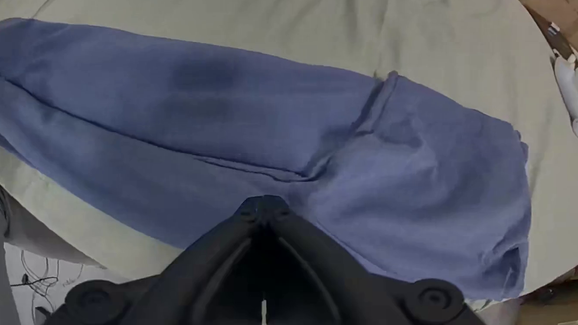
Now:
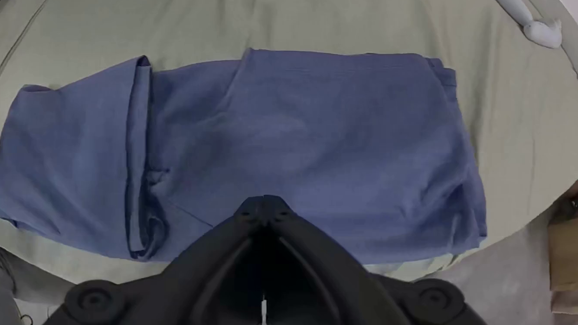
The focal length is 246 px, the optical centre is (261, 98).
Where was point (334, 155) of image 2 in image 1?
[439, 196]
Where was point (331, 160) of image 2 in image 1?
[436, 200]
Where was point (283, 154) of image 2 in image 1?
[402, 185]
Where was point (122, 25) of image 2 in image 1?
out of view
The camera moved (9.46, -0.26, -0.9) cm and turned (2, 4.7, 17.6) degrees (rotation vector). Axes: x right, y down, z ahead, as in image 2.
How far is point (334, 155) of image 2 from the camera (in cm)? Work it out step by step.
Match in image 1: (439, 196)
Lens distortion: too large to triangulate
Depth ≈ 17.4 cm
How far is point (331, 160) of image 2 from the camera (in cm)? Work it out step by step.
Match in image 1: (436, 200)
Lens distortion: too large to triangulate
Depth ≈ 17.2 cm
